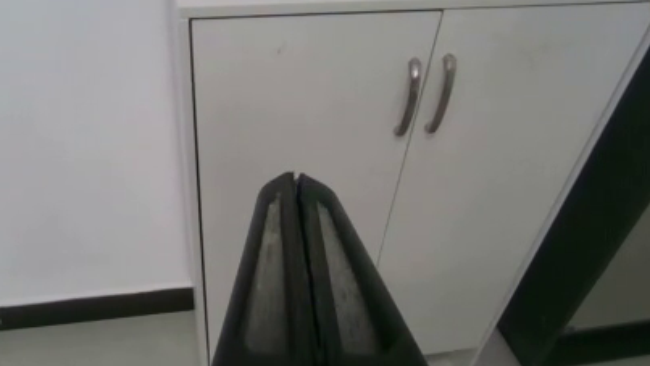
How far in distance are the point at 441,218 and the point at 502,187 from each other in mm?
99

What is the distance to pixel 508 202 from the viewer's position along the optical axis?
861 millimetres

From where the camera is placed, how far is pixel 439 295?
98.0 centimetres

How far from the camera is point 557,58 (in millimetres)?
704

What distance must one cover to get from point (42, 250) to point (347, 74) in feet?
2.629

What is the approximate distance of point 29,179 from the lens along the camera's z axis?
0.937 meters

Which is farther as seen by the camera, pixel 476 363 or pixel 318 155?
pixel 476 363

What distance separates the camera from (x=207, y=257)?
725mm

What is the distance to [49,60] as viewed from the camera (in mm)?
817

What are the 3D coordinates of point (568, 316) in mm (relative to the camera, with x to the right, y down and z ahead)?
(497, 278, 1147)

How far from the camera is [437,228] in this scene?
0.852 meters

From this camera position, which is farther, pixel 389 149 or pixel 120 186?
pixel 120 186

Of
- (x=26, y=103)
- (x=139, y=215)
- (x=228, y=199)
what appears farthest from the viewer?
(x=139, y=215)

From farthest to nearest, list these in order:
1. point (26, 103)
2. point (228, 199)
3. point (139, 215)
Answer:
1. point (139, 215)
2. point (26, 103)
3. point (228, 199)

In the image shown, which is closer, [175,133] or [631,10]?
[631,10]

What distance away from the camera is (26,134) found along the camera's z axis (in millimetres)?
879

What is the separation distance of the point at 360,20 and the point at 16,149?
674mm

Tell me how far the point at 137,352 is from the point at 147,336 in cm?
4.4

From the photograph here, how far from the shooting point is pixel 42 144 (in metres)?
0.901

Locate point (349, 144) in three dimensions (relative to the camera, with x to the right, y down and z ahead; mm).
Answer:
(28, -48, 685)

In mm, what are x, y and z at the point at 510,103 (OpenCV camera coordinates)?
(237, -101, 730)

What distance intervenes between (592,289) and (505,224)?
1.106ft

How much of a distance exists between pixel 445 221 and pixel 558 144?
0.190 meters
